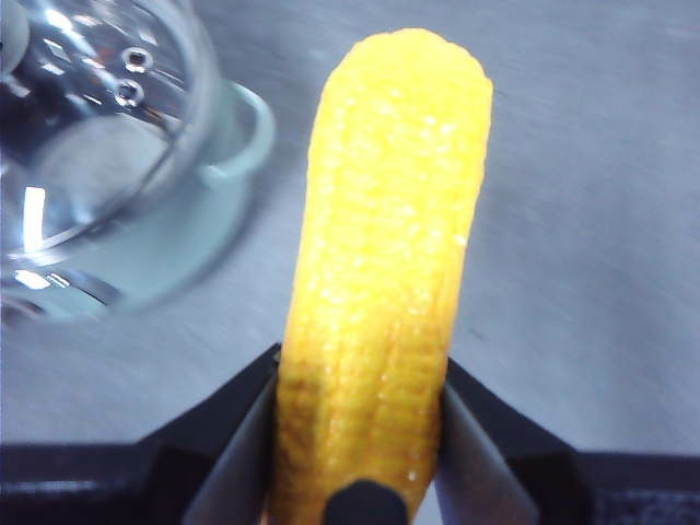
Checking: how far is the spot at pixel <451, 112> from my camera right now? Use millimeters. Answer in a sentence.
The spot at pixel <451, 112> appears at a camera distance of 99 mm.
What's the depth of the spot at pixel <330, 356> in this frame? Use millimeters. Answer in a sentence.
The distance from the camera to the spot at pixel <330, 356> is 93 mm.
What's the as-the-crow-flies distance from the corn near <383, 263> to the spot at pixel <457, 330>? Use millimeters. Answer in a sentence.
The real-world distance between the corn near <383, 263> and the spot at pixel <457, 330> is approximately 337 mm.
